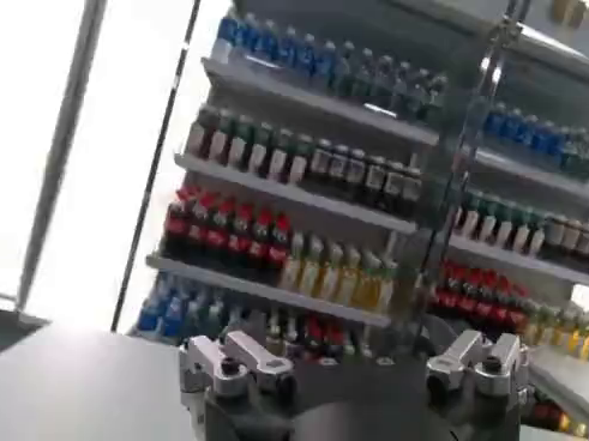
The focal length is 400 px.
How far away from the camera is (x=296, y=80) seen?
1.456 meters

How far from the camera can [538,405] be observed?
1.503 metres

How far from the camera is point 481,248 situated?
146.4 centimetres

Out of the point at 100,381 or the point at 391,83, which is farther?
the point at 391,83

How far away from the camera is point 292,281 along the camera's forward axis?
1430mm

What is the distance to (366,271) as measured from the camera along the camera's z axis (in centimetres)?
145.9

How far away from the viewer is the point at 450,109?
4.702 feet

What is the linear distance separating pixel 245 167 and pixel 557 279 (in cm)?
159.7

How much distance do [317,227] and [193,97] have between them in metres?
0.769

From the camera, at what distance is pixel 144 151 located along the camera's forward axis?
1.985 m

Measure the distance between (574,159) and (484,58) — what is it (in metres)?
0.622

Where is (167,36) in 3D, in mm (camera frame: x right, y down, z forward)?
(-600, -876, 1939)

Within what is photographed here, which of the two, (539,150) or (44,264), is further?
(44,264)

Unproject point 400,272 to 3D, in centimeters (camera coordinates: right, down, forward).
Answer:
(40.0, 19.7, 146.4)

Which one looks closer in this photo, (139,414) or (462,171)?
(139,414)

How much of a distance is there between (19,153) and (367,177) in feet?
5.484

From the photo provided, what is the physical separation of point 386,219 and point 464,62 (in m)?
0.652

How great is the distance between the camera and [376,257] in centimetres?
150.1

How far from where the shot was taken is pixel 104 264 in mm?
2015

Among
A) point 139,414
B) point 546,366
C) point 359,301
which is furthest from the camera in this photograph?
point 359,301

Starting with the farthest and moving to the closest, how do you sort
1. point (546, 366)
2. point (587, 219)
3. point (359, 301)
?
point (587, 219), point (359, 301), point (546, 366)

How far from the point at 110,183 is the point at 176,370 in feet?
5.288

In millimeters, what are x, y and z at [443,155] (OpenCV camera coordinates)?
(541, -237, 1398)
